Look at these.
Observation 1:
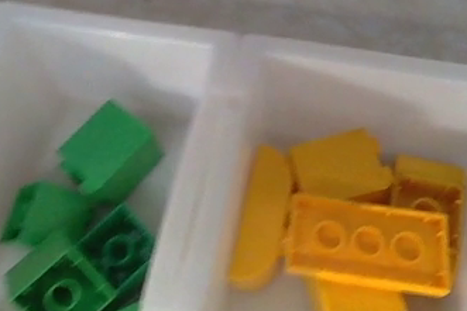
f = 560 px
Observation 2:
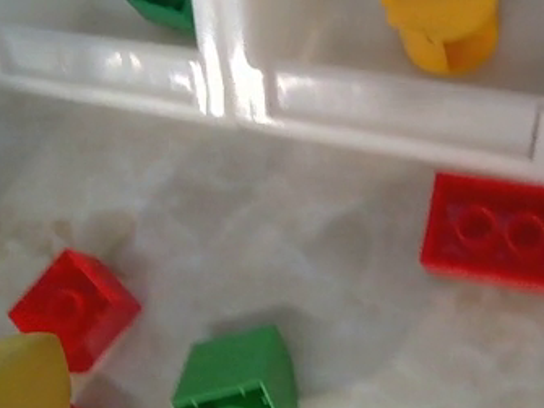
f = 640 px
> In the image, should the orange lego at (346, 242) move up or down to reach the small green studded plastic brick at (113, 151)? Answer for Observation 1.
up
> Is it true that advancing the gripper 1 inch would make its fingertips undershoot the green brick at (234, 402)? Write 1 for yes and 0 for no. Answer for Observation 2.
1
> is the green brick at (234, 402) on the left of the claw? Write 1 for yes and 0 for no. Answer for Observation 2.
1
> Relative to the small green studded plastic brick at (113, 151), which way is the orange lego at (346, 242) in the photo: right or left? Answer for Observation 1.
right
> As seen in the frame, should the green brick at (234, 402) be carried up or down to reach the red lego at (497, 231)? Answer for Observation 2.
up
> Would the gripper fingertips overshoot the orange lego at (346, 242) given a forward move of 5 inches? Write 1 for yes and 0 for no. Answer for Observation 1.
1
